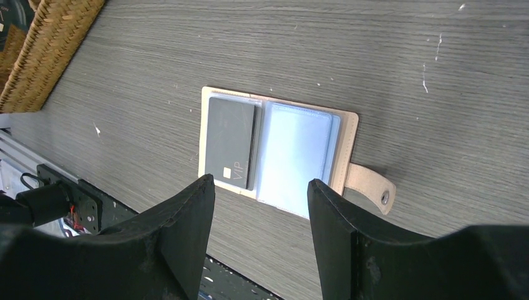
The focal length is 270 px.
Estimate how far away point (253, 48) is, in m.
0.248
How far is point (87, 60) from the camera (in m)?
0.380
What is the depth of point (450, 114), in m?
0.184
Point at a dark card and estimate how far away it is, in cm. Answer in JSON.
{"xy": [232, 115], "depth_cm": 26.6}
